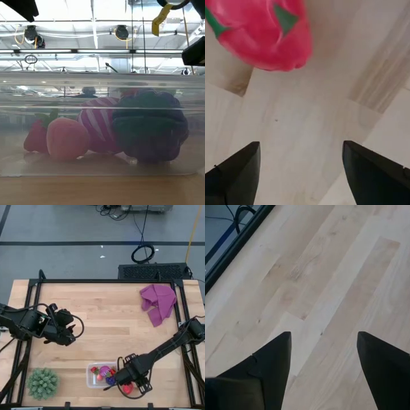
distance left right from fingers to the fruit at x=258, y=27?
(A) 21 mm to the right
(B) 21 mm to the left

B

